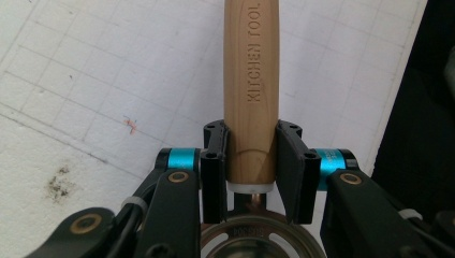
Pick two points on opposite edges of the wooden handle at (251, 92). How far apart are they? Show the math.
True size ≈ 2.2 cm
Edge pixels: (224, 92), (278, 92)
Size in the image = 278 - 224 = 54 px
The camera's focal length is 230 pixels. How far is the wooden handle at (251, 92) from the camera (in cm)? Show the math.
Depth = focal length × true size / size in the image = 230 × 2.2 / 54 = 9.4 cm
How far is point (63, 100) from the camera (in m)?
0.150
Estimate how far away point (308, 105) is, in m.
0.145
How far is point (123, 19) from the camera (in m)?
0.159
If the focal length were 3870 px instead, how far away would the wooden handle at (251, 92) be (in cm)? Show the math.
Depth = focal length × true size / size in the image = 3870 × 2.2 / 54 = 157.7 cm
